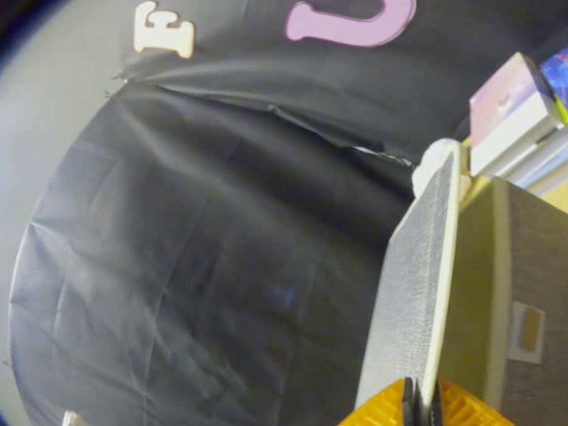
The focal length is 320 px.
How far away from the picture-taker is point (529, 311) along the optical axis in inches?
5.41

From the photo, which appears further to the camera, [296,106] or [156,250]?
[296,106]

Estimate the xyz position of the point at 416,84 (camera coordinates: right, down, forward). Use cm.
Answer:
(31.0, -40.7, 74.0)

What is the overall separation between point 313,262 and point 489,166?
0.579m

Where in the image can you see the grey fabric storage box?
[552,315]

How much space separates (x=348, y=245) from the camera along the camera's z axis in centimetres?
87.0

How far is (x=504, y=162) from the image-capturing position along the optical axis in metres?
0.344

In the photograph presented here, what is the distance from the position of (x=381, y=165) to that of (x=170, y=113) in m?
0.822

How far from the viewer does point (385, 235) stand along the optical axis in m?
0.889

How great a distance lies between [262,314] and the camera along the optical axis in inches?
31.69

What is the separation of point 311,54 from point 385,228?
630 millimetres

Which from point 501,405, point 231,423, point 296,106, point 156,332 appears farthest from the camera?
point 296,106

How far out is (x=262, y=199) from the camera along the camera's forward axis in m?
0.937

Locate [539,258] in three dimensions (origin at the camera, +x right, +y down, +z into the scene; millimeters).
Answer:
(166, 31, 158)

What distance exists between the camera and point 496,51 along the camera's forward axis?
1.752ft

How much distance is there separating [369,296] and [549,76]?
2.395 feet

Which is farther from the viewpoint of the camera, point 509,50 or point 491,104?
point 509,50

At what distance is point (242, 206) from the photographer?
36.72 inches
